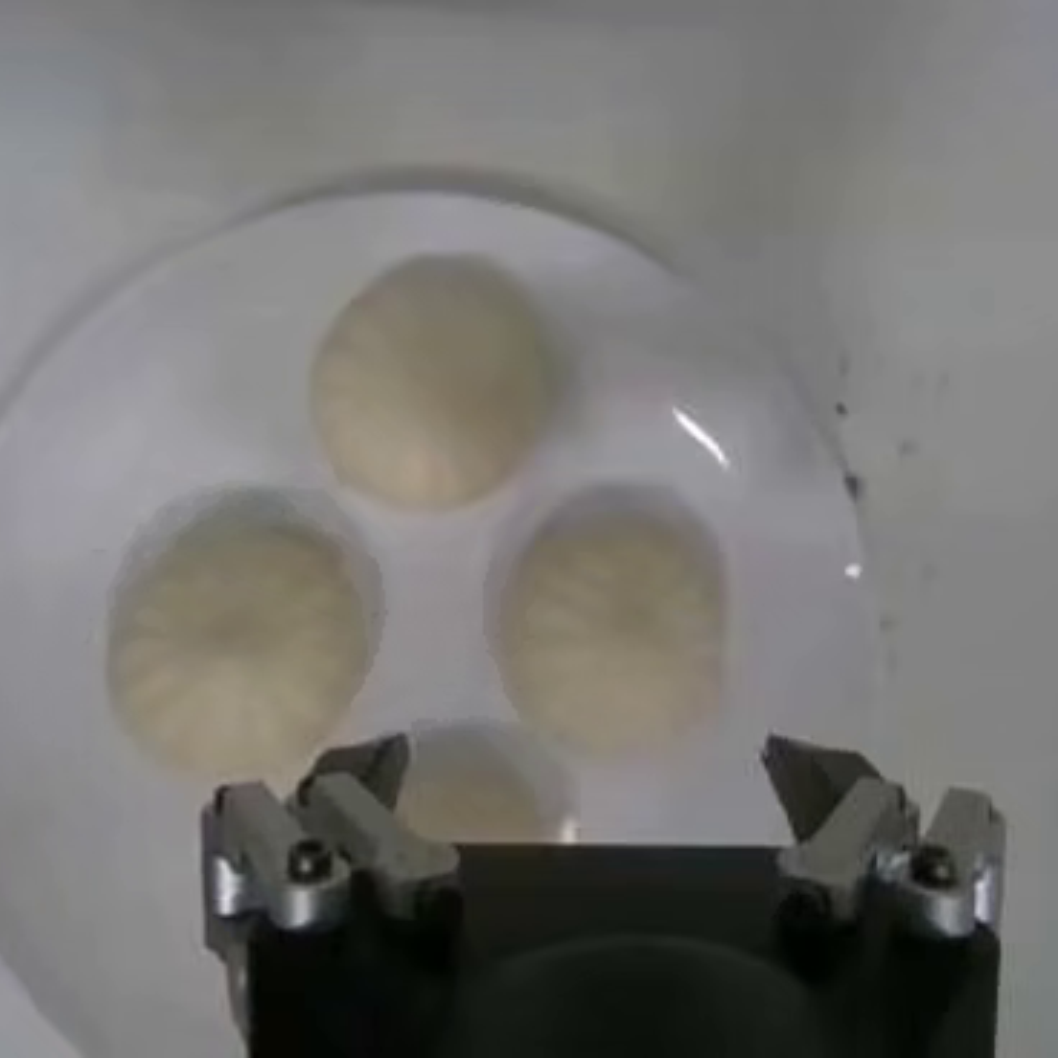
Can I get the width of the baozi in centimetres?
8.5

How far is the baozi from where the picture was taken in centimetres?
32.1

